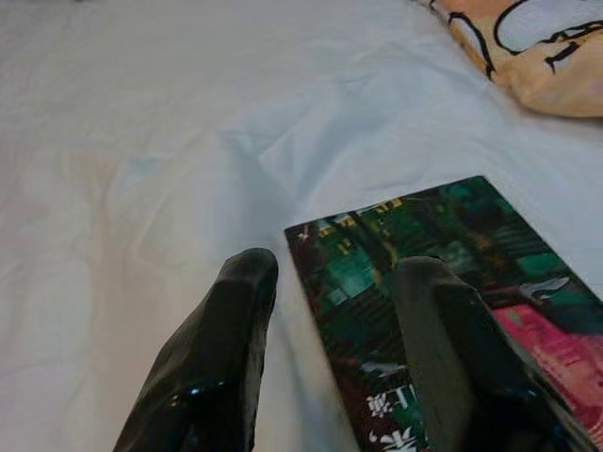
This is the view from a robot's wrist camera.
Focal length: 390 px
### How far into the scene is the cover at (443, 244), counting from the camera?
The camera is 233mm from the cover at (443, 244).

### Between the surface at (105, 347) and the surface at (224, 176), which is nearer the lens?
The surface at (105, 347) is nearer.

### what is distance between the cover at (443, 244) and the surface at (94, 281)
roughly 231mm

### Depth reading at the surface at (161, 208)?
Close to 277mm.

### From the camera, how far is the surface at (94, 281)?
Depth: 260mm.

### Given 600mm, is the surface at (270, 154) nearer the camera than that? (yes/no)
yes

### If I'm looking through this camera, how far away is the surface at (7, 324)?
The surface at (7, 324) sits about 248mm away.

